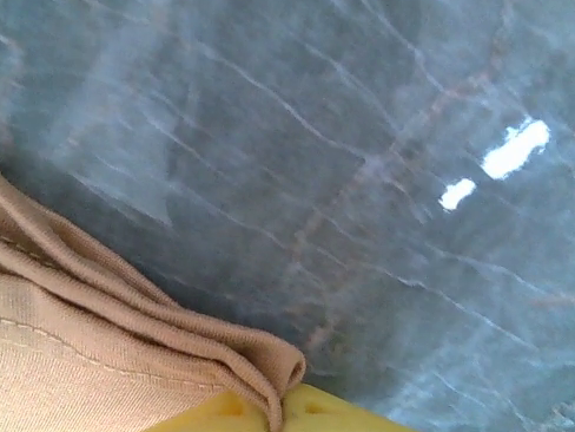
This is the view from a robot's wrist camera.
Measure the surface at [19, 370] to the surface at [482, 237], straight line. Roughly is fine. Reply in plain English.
Best guess: 9 cm.

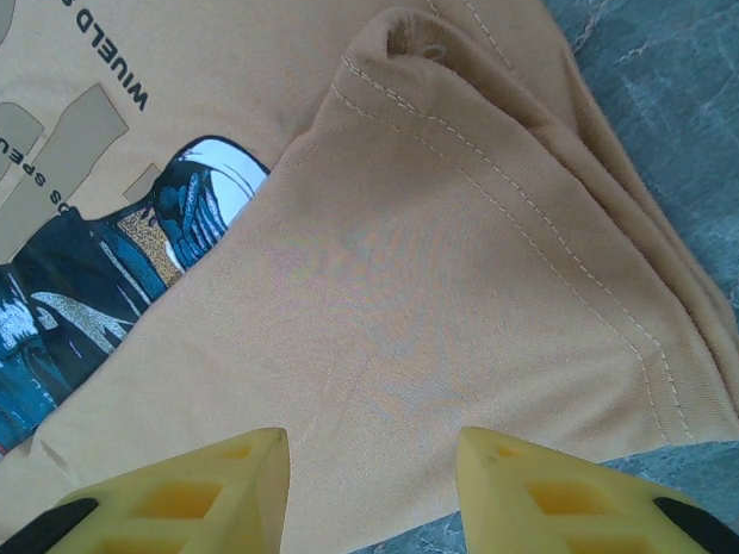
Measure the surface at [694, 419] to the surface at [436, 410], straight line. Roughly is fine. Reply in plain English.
Best guess: 7 cm.

